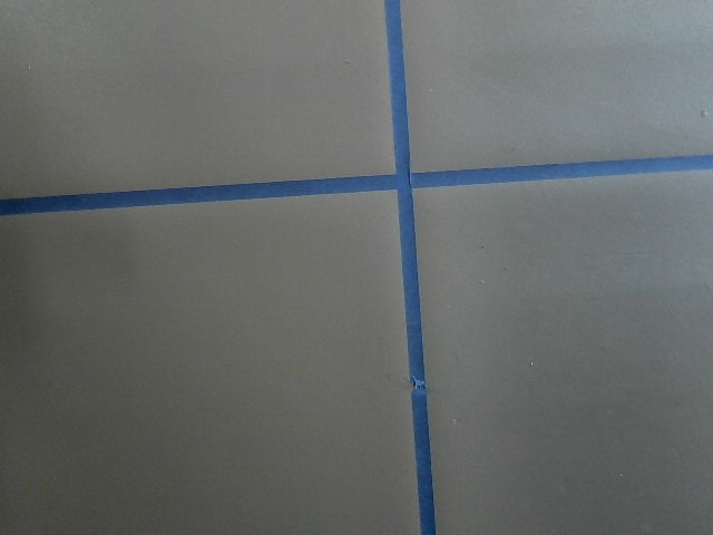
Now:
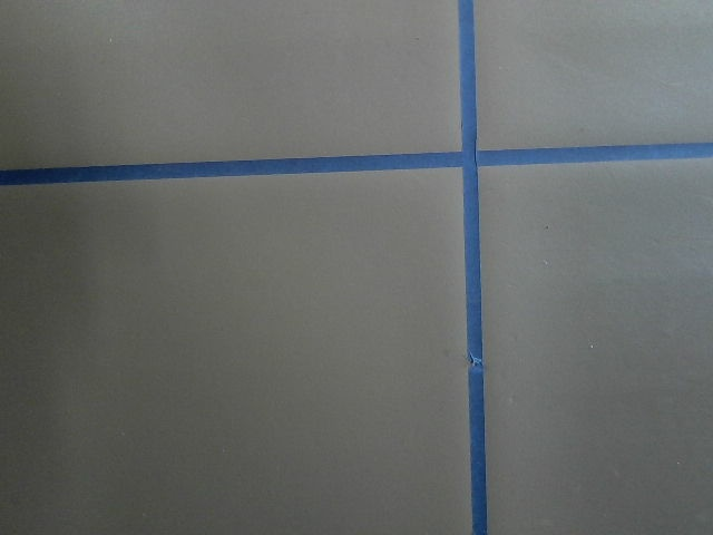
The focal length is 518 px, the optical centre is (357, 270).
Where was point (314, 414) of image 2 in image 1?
[256, 446]
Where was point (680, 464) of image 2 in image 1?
[623, 476]
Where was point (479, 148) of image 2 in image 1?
[413, 170]
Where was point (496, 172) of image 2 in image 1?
[430, 193]
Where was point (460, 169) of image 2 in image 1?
[395, 192]
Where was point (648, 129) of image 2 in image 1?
[577, 148]
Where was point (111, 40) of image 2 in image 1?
[30, 67]
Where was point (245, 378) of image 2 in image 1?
[183, 413]
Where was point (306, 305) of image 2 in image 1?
[244, 335]
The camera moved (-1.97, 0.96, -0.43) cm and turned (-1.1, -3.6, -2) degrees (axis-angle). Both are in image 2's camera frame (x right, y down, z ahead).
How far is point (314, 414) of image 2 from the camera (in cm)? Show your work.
In image 1: (256, 446)
Lens distortion: small
With the camera's turn undone = (256, 446) rotated by (1.1, 3.6, 2) degrees = (284, 430)
Shift in x = 284 - 314 = -30 px
Pixels from centre = 284 - 357 = -73 px
Depth = (focal length × move right - pixels from centre × move ahead) / shift = (518 × (-1.97) - (-73) × (-0.43)) / (-30) = (-1020.46 - 31.39) / (-30) = -1051.85 / (-30) = 35.1 cm
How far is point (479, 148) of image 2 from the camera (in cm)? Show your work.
In image 1: (413, 170)
Lens distortion: small
With the camera's turn undone = (413, 170) rotated by (1.1, 3.6, 2) degrees = (450, 161)
Shift in x = 450 - 479 = -29 px
Pixels from centre = 450 - 357 = 93 px
Depth = (focal length × move right - pixels from centre × move ahead) / shift = (518 × (-1.97) - 93 × (-0.43)) / (-29) = (-1020.46 - (-39.99)) / (-29) = -980.47 / (-29) = 33.8 cm
